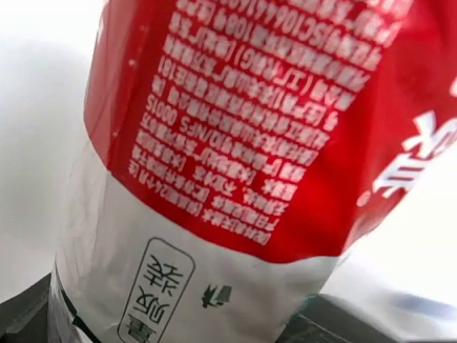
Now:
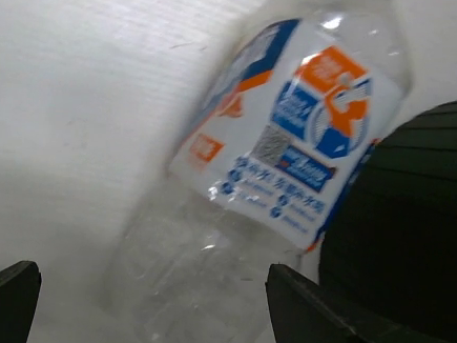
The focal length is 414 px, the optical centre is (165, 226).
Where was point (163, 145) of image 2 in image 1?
hidden
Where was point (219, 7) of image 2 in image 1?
hidden
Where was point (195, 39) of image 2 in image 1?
hidden
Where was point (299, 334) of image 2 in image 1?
on the gripper
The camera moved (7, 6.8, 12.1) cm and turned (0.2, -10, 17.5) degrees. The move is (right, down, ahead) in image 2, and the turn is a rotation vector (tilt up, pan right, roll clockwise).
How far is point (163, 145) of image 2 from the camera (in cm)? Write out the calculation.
In image 1: hidden, so can't triangulate
Depth by eye ≈ 20.5 cm
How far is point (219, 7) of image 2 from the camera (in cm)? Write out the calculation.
In image 1: hidden, so can't triangulate
Depth by eye ≈ 19.1 cm
